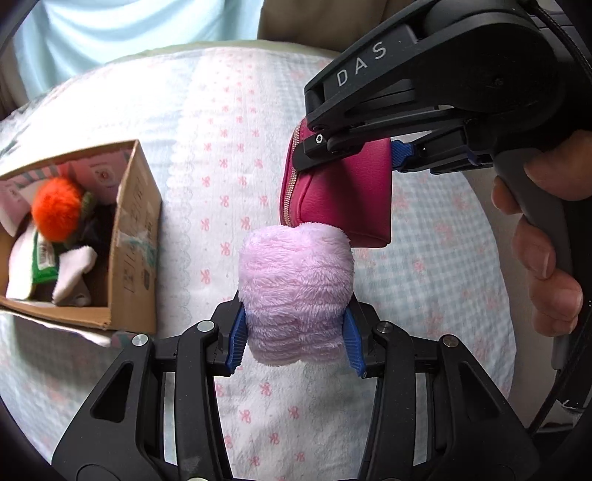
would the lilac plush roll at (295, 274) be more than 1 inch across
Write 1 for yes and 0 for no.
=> 1
